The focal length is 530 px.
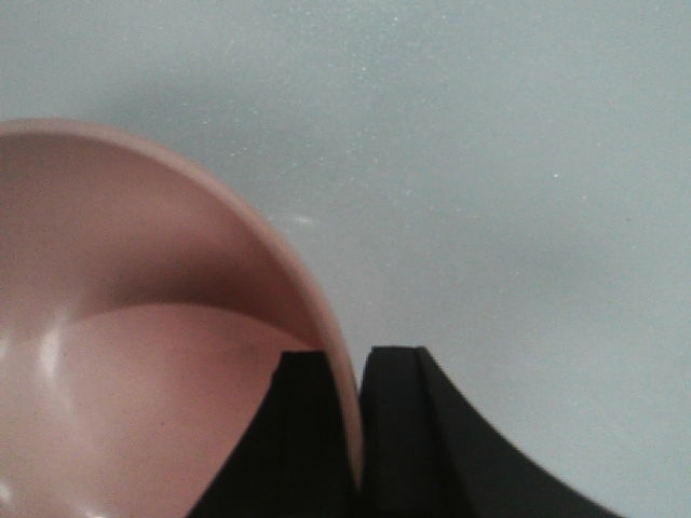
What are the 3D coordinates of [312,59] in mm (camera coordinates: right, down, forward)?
(-11, -69, 196)

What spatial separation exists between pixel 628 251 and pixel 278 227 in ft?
0.393

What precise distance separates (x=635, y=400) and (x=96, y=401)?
168mm

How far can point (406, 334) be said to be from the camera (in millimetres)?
186

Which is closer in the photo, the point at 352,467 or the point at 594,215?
the point at 352,467

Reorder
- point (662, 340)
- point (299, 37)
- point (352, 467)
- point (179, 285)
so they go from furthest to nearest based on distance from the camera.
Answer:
point (299, 37) → point (662, 340) → point (179, 285) → point (352, 467)

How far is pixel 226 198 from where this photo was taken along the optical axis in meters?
0.150

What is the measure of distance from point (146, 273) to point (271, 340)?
40mm

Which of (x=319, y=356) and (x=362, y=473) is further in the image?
(x=319, y=356)

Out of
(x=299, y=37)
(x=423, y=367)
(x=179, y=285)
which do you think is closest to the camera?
(x=423, y=367)

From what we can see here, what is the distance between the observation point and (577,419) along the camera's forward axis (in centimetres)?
17.7

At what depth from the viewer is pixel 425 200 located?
0.187 m

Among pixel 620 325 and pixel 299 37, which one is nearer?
pixel 620 325

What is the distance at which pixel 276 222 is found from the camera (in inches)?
7.62

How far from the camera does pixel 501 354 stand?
7.15 inches

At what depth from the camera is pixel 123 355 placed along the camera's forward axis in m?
0.155

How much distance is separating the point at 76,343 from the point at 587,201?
16.8 centimetres

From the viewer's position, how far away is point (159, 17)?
0.673ft

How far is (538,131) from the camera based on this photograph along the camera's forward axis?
18.4 centimetres

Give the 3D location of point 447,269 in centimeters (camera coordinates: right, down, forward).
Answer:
(3.7, 0.8, 18.5)

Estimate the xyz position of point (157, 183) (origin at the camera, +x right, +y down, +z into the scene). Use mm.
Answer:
(-48, -16, 139)

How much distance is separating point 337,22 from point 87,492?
0.565 feet

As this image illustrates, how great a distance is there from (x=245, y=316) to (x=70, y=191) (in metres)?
0.056
